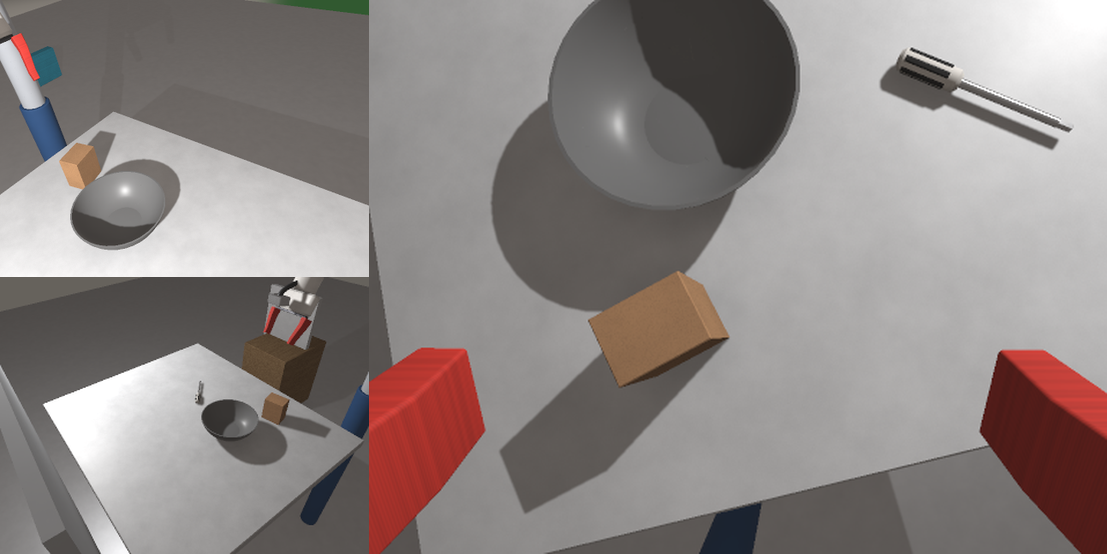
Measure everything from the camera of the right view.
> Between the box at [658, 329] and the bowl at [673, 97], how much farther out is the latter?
Around 10.1 cm
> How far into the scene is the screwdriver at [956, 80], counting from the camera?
Around 34.1 cm
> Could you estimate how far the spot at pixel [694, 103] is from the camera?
Around 37.6 cm
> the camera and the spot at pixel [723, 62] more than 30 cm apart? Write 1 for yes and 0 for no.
1
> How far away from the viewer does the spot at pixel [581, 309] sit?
Around 37.0 cm
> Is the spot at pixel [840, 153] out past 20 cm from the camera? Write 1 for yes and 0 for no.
1
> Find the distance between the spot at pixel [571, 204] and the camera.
Around 38.2 cm
